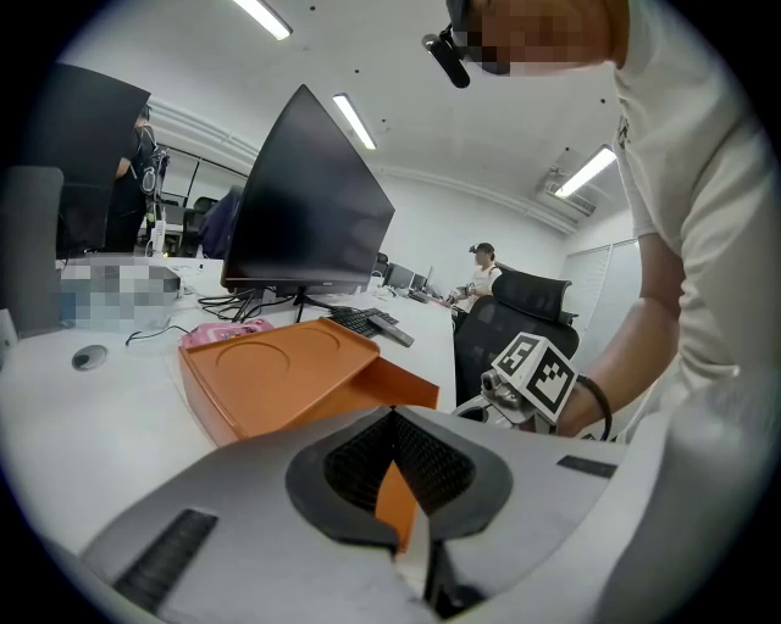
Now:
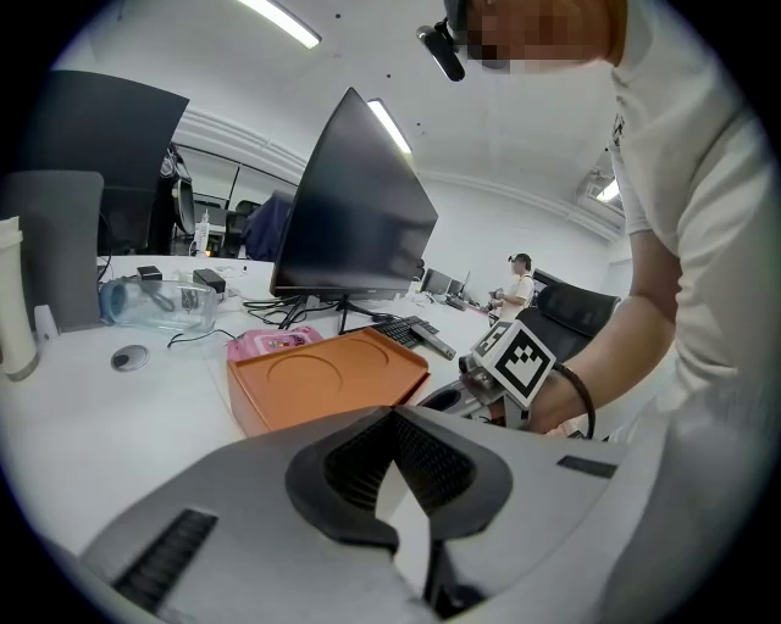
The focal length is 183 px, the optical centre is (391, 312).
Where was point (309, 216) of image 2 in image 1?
[259, 208]
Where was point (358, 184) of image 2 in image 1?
[309, 177]
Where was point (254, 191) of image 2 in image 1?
[214, 188]
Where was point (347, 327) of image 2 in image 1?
[302, 319]
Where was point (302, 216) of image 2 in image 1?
[251, 208]
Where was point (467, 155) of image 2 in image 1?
[431, 152]
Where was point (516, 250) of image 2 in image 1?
[478, 240]
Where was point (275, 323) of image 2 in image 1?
[229, 318]
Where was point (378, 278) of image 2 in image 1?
[336, 272]
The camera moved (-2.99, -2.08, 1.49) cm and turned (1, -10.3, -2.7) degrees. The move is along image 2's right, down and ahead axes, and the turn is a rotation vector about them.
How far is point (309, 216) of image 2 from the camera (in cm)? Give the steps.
In image 1: (259, 208)
Lens distortion: too large to triangulate
Depth by eye ≈ 26.7 cm
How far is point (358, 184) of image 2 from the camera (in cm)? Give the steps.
In image 1: (309, 177)
Lens distortion: too large to triangulate
Depth by eye ≈ 31.5 cm
